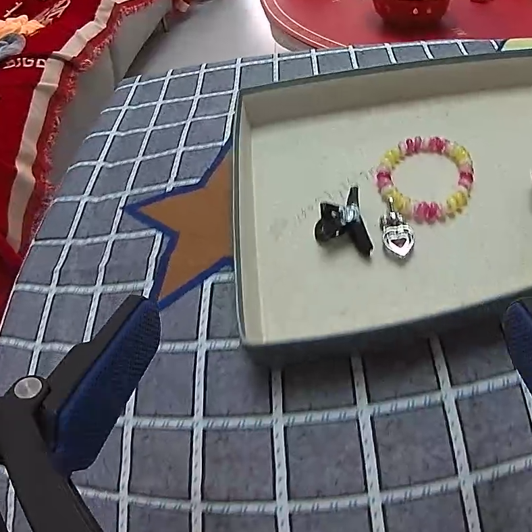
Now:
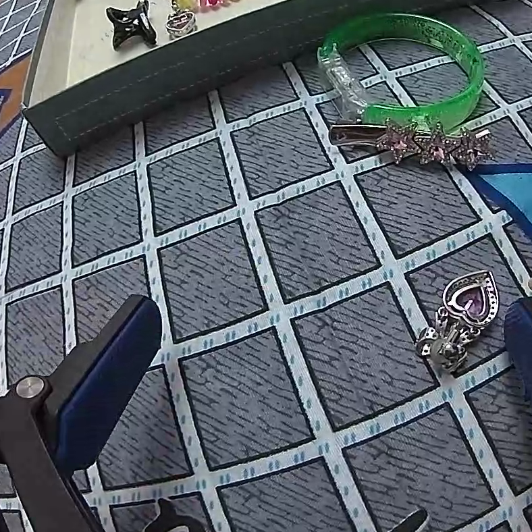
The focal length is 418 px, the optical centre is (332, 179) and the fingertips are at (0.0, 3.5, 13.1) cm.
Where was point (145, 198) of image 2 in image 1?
[369, 451]
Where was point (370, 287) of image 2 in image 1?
out of view
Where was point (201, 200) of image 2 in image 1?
[426, 465]
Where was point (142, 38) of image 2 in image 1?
[352, 240]
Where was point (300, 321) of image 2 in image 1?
out of view
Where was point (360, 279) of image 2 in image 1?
out of view
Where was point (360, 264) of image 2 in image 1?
out of view
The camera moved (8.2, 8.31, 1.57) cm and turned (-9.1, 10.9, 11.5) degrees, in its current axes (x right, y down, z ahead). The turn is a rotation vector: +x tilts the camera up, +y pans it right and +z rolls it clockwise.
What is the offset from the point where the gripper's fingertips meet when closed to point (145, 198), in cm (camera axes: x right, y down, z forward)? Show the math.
Same point in image 1: (369, 451)
Lens distortion: too large to triangulate
Depth by eye ≈ 15.7 cm
Right of the camera ≈ -7.6 cm
Down from the camera ≈ 0.8 cm
From the fingertips = (right, down, depth) − fingertips = (-7.6, 0.8, 15.7) − (0.0, 3.5, 13.1) = (-7.6, -2.7, 2.6) cm
If I closed now, would that point be between the fingertips? no
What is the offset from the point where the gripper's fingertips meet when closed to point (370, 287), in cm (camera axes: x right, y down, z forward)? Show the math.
Same point in image 1: out of view, so can't triangulate
Depth by eye ≈ 12.9 cm
Right of the camera = (x − centre x) × depth / focal length = (370 − 332) × 12.9 / 418 = 1.2 cm
Down from the camera = (y − centre y) × depth / focal length = (287 − 179) × 12.9 / 418 = 3.3 cm
From the fingertips = (right, down, depth) − fingertips = (1.2, 3.3, 12.9) − (0.0, 3.5, 13.1) = (1.2, -0.2, -0.2) cm
If I closed now, would that point be between the fingertips? yes
